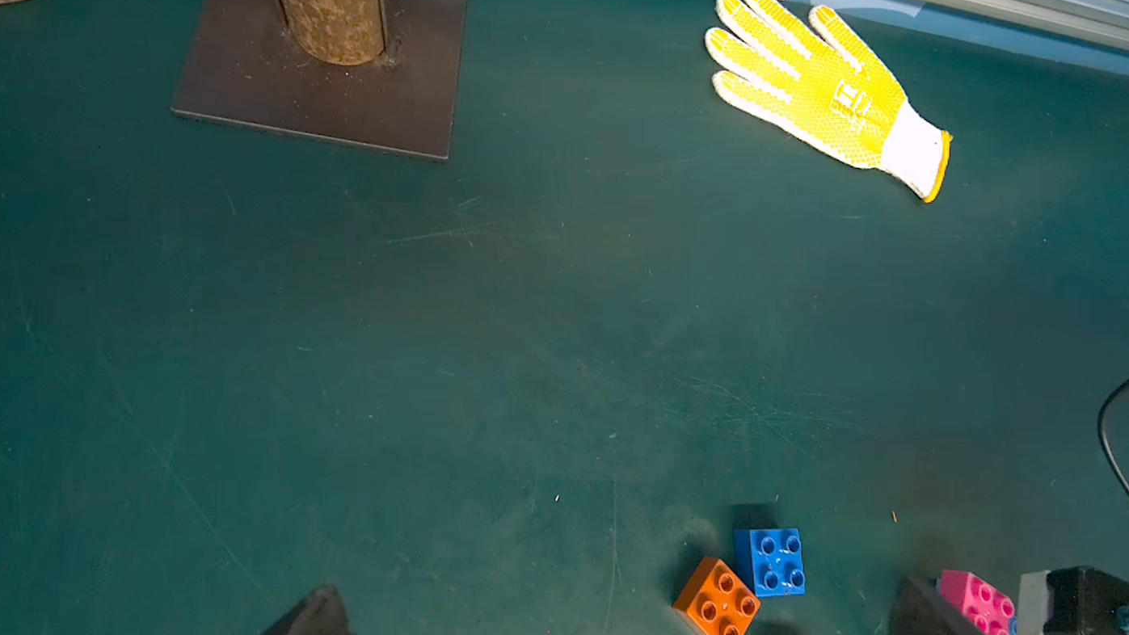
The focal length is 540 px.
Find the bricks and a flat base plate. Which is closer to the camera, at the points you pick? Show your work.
Bricks: pixel (718, 607), depth ≈ 27.9 cm
Flat base plate: pixel (322, 91), depth ≈ 32.1 cm
Depths: 27.9 < 32.1
Closer to the camera: bricks
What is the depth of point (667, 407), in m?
0.32
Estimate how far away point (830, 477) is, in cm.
33.8
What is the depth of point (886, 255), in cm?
41.0
